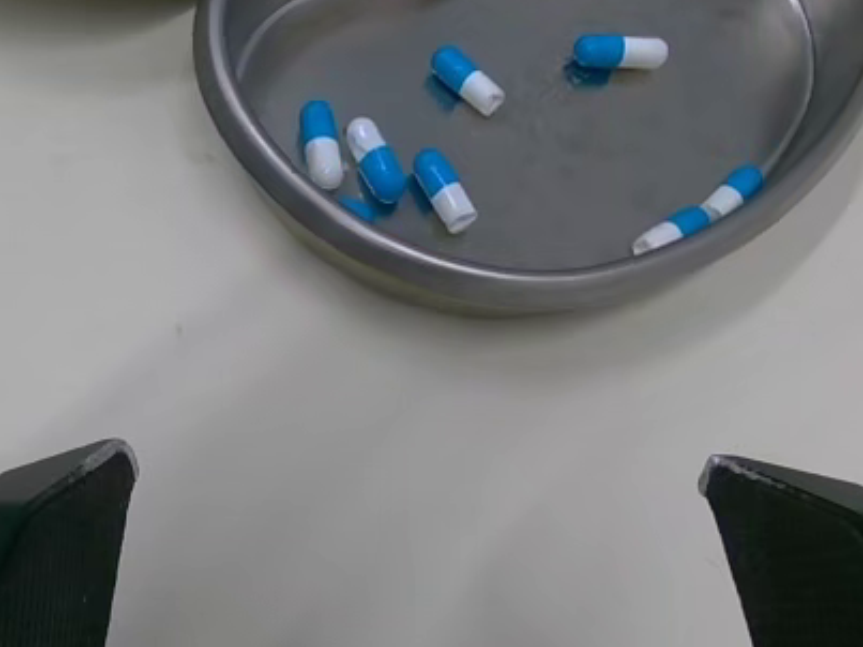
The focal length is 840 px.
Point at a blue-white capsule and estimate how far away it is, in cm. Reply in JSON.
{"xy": [457, 71], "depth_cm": 18.9}
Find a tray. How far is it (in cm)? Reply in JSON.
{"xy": [332, 1], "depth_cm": 19.0}
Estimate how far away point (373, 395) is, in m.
0.16
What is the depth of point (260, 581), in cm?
14.4
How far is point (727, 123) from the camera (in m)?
0.20
